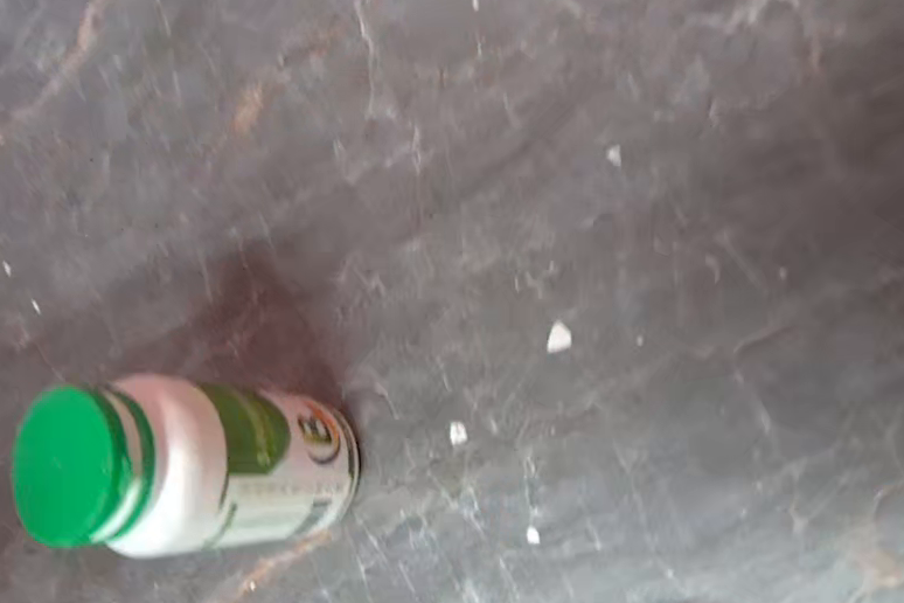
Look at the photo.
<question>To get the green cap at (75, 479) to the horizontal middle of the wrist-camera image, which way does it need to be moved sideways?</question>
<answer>Right</answer>
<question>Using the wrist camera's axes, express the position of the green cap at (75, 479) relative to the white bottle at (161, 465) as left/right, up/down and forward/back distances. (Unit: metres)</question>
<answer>Left by 0.02 m, down by 0.00 m, back by 0.01 m</answer>
